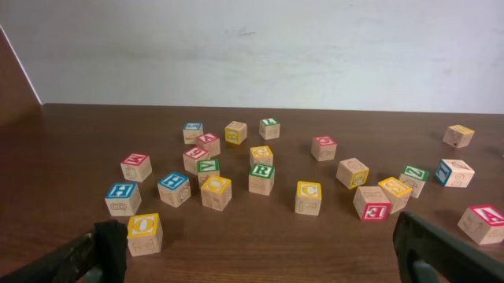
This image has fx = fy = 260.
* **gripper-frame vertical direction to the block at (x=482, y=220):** down
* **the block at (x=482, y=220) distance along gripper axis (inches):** 5.8
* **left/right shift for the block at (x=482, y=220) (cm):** right 25.9
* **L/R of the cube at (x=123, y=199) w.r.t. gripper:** left
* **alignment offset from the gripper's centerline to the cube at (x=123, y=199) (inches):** left 6.1, down 4.9
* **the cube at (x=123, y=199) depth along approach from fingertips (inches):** 6.9
